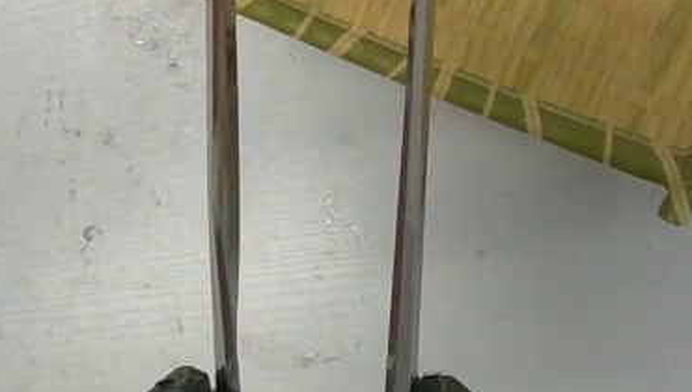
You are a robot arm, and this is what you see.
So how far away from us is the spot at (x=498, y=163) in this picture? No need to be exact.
11 inches
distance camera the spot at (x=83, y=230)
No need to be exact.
11 inches
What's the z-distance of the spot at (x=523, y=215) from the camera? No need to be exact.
11 inches
